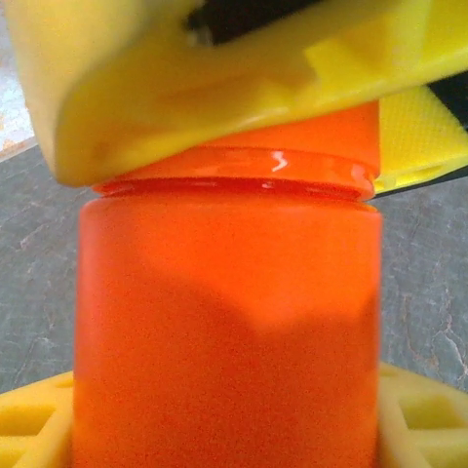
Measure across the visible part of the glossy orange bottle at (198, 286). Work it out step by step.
Physical size: about 4.9 cm
Edges: (78, 286), (378, 286)
Size in pixels = 378 - 78 = 300 px
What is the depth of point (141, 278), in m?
0.055
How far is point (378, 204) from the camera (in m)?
0.459
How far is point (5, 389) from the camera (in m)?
0.287
